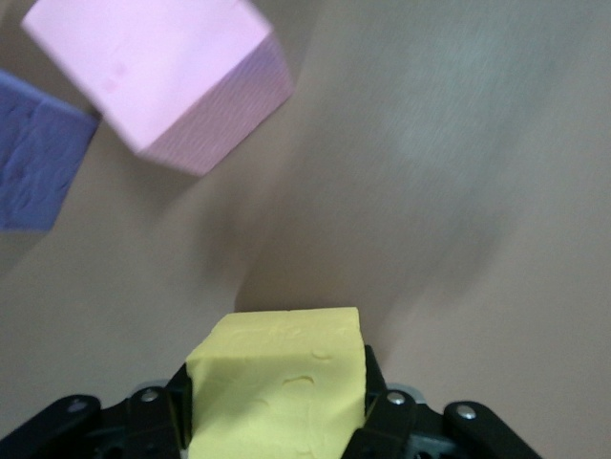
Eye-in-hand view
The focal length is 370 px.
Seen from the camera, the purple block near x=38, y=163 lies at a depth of 6.5 inches.
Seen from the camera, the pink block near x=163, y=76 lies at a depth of 4.9 inches.
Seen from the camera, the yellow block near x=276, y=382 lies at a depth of 4.9 inches.
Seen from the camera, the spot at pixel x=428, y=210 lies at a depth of 7.1 inches.
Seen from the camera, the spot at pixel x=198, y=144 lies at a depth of 5.9 inches.
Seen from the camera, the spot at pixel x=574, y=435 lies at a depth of 7.1 inches.
